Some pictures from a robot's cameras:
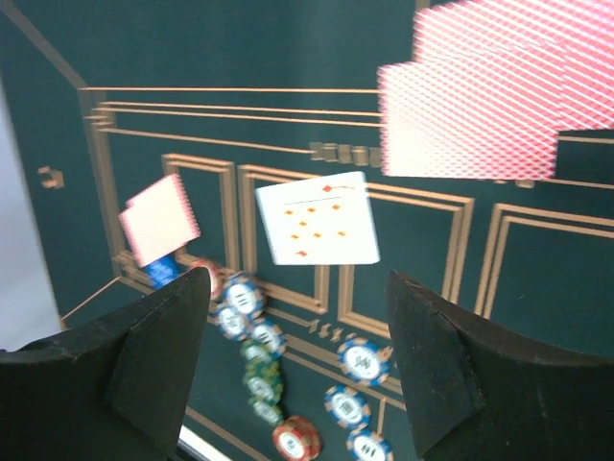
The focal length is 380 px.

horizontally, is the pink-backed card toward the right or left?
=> left
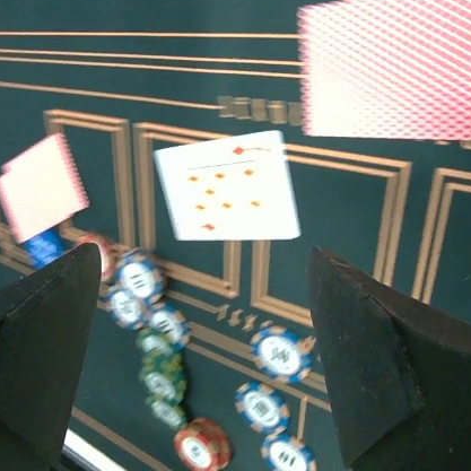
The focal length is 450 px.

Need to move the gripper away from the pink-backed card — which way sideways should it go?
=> right
